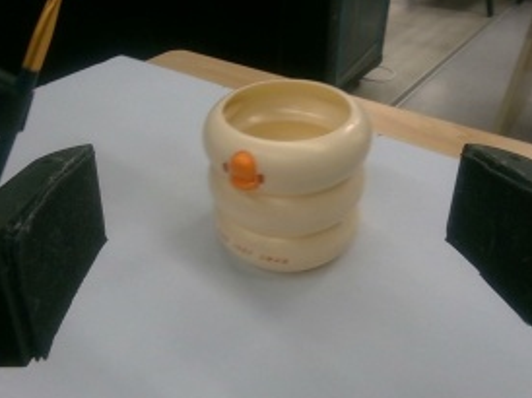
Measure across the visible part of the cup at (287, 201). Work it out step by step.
Physical size ≈ 12.7 cm
Edge pixels: (287, 80), (287, 270)
Size in pixels = 270 − 80 = 190 px
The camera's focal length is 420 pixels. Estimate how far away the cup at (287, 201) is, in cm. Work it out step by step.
Distance = focal length × physical size ÷ size in pixels = 420 × 12.7 ÷ 190 = 28.1 cm
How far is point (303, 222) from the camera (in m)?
0.248
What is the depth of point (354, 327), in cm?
24.6
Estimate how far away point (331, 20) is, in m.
1.489
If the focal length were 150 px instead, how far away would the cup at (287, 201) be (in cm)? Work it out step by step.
Distance = focal length × physical size ÷ size in pixels = 150 × 12.7 ÷ 190 = 10.0 cm
